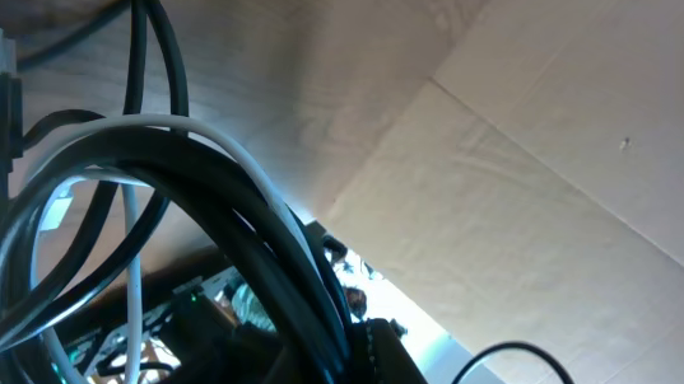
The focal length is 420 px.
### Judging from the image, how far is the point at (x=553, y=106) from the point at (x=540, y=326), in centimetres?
44.7 centimetres

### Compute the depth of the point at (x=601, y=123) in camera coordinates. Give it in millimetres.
759 millimetres

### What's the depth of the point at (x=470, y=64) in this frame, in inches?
32.3 inches

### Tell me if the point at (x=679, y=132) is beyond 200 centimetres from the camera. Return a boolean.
false

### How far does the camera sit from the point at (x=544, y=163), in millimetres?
804 millimetres

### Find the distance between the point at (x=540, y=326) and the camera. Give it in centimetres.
85.7 centimetres

